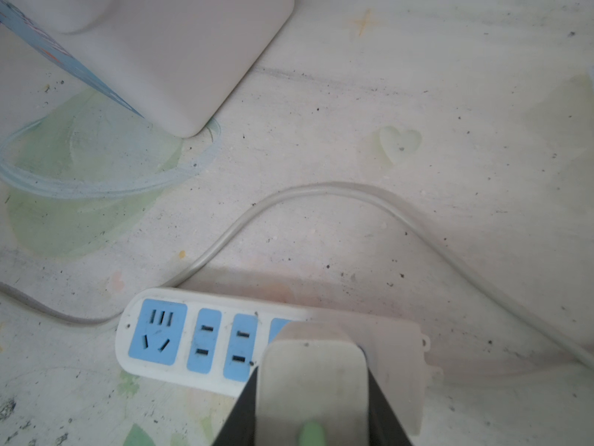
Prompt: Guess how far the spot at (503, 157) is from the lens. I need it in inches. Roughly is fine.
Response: In this image, the depth of the spot at (503, 157) is roughly 7 in.

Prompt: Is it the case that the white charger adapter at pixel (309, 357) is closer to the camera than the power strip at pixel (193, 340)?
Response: Yes

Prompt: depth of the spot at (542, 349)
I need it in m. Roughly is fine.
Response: In camera coordinates, the spot at (542, 349) has a depth of 0.14 m.

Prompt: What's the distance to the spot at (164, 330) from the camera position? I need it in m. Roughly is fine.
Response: In this image, the depth of the spot at (164, 330) is roughly 0.16 m.

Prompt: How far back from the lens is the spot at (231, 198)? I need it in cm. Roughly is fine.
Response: The depth of the spot at (231, 198) is 22 cm.

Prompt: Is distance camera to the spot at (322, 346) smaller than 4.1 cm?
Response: No

